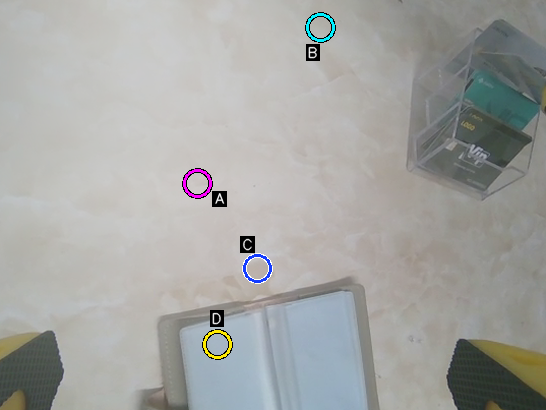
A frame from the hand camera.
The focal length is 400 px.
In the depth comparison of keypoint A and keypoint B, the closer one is keypoint A.
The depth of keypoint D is 10 in.
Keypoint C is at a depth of 11 in.
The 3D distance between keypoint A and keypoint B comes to 7 in.
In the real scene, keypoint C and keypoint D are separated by 2 in, point to point.
